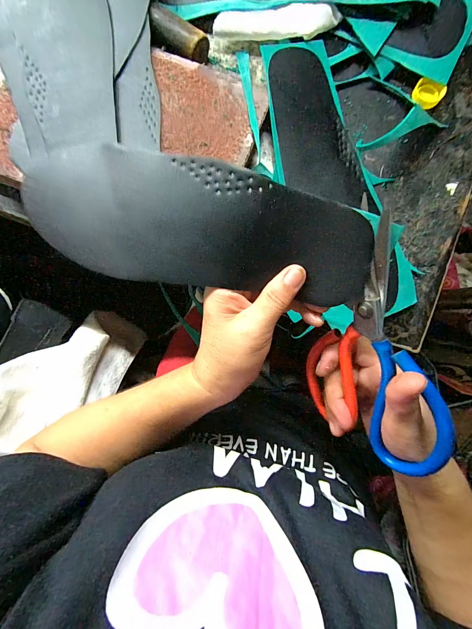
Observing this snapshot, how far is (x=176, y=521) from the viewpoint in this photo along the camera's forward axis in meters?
0.190

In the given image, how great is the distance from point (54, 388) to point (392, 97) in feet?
1.970

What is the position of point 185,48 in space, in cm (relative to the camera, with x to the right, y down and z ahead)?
(-5.1, -26.7, 28.7)

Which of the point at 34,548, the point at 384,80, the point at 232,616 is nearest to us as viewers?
the point at 232,616

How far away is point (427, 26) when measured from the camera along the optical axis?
0.303m

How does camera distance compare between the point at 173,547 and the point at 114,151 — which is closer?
the point at 173,547

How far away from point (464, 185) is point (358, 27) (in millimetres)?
200

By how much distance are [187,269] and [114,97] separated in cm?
21.7

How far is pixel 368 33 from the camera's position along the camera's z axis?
0.301 m

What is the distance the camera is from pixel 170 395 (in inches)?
9.27

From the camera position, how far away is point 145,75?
11.34 inches

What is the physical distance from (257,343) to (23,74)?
1.137 ft

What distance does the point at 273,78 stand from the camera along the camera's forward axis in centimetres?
28.5

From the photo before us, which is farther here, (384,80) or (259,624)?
(384,80)

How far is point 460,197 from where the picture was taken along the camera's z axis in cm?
30.8

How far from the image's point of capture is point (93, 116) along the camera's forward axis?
281mm

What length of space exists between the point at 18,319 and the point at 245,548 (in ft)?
1.442

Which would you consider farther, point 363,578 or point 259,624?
point 363,578

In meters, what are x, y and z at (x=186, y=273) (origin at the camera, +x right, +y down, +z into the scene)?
(-0.036, -0.030, 0.210)

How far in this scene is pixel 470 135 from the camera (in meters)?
0.313

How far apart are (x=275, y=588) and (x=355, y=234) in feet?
0.735

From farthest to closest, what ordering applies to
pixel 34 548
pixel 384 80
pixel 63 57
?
pixel 384 80, pixel 63 57, pixel 34 548

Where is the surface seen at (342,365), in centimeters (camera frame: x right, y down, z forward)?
(8.5, 4.1, 22.8)
